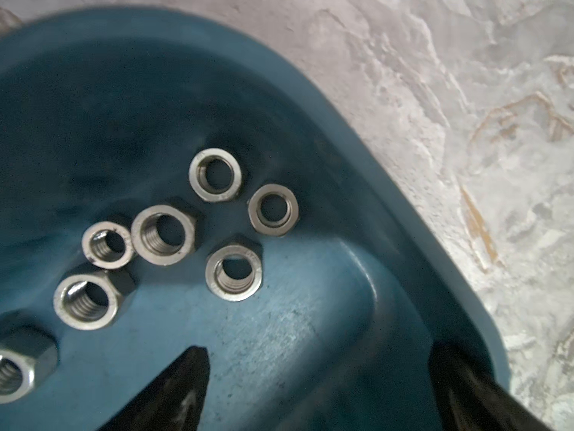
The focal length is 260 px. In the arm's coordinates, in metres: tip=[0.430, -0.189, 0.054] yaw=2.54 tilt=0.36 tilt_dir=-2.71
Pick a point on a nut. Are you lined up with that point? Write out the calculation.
Nut: pixel (91, 300)
Where the gripper would land: (306, 302)
Offset right in the picture ≈ -0.097 m
Offset up in the picture ≈ 0.009 m
Picture right, in the arm's axes = (cos(yaw), sin(yaw)) = (cos(2.54), sin(2.54)) = (-0.824, 0.566)
Picture up, in the arm's axes = (-sin(yaw), cos(yaw)) = (-0.566, -0.824)
Move = offset right · picture right + offset up · picture up = -0.097 · (-0.824, 0.566) + 0.009 · (-0.566, -0.824) = (0.075, -0.062) m
Goal = tip + move = (0.430, -0.189) + (0.075, -0.062) = (0.505, -0.251) m
Length of the move = √(0.075² + (-0.062)²) = 0.097 m
Lined up (within 0.02 m)? 0.097 ≥ 0.02, so no
